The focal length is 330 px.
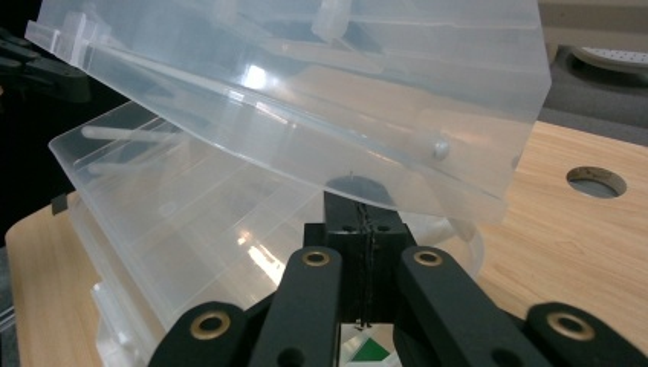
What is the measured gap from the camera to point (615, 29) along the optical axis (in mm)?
1017

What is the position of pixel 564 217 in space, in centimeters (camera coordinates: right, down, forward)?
(23.0, 3.3, 31.4)

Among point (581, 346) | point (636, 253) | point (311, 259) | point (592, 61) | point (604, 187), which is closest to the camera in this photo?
point (581, 346)

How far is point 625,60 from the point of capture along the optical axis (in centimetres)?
134.2

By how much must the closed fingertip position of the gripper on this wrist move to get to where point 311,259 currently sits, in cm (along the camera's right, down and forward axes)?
(-1.2, 1.0, -3.8)

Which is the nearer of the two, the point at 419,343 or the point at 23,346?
the point at 419,343

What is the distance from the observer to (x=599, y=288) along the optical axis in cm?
26.0

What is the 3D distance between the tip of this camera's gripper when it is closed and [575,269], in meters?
0.27

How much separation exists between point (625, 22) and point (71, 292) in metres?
1.47

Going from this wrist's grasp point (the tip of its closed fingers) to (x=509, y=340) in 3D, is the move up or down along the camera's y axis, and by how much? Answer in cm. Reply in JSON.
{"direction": "down", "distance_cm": 1.8}

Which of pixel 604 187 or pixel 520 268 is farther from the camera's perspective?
pixel 604 187

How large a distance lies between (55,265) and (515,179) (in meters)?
0.54

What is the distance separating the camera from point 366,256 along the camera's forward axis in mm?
81

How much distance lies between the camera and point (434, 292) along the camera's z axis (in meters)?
0.06

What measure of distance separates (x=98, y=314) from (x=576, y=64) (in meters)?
2.00

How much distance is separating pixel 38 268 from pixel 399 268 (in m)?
0.49

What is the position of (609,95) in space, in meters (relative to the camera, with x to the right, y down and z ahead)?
(1.155, -0.354, 1.334)

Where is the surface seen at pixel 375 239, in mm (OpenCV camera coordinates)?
(12, 14, 80)

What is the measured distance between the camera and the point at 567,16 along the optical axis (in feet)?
3.55

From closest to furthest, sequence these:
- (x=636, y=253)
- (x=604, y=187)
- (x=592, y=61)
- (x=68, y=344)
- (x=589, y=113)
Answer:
(x=636, y=253) → (x=68, y=344) → (x=604, y=187) → (x=589, y=113) → (x=592, y=61)

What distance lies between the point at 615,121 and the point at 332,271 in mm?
1594

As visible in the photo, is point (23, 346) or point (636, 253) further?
point (23, 346)

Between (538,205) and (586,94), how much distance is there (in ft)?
4.67

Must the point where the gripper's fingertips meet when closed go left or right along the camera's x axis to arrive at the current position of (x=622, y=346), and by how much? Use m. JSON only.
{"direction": "right", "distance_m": 0.038}

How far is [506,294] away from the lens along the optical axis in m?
0.27

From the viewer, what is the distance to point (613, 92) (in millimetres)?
1344

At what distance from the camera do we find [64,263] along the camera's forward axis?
0.40 meters
